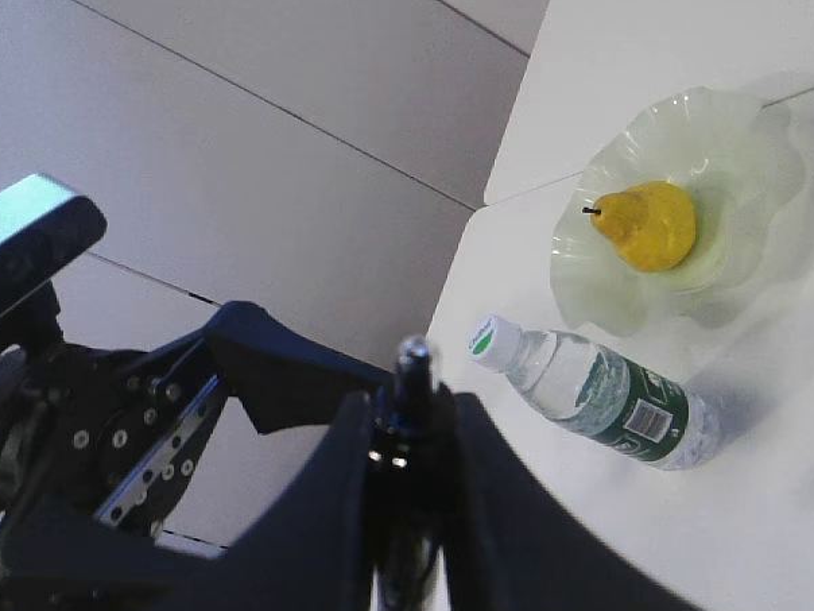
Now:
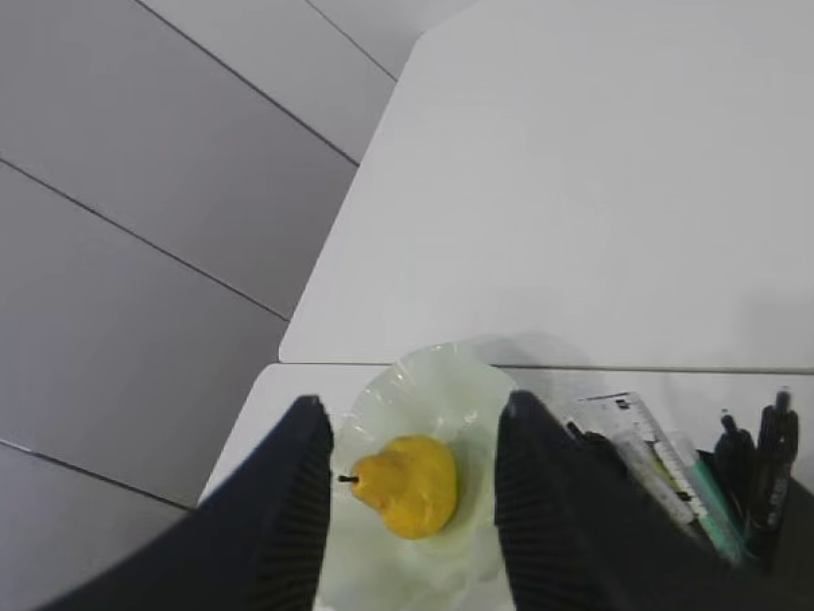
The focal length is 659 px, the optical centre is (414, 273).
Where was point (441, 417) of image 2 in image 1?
[669, 174]
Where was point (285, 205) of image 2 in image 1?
[461, 101]
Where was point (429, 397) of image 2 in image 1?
[655, 159]
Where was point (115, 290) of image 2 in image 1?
[323, 186]
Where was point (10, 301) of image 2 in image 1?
[242, 197]
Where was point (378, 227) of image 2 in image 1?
[572, 62]
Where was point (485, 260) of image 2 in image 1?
[699, 42]
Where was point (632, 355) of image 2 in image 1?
out of view
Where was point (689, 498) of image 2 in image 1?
out of view
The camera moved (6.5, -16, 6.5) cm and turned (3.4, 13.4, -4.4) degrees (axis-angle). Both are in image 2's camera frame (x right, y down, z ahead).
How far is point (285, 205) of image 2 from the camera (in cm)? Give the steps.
Same point in image 1: (461, 101)
Lens distortion: small
Without the rotation = (461, 101) rotated by (-3.4, -13.4, 4.4) degrees = (318, 139)
Disparity in y = 139 - 205 = -66 px
Pixels from centre = 139 - 273 = -134 px
Depth = (focal length · move down - pixels from centre · move ahead) / disparity = (659 · (-16) - (-134) · 6.5) / (-66) = (-10544 - (-871)) / (-66) = -9673 / (-66) = 146.6 cm
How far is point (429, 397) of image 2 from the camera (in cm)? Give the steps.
Same point in image 1: (655, 159)
Lens distortion: small
Without the rotation = (655, 159) rotated by (-3.4, -13.4, 4.4) degrees = (496, 216)
Disparity in y = 216 - 397 = -181 px
Pixels from centre = 216 - 273 = -57 px
Depth = (focal length · move down - pixels from centre · move ahead) / disparity = (659 · (-16) - (-57) · 6.5) / (-181) = (-10544 - (-370.5)) / (-181) = -10173.5 / (-181) = 56.2 cm
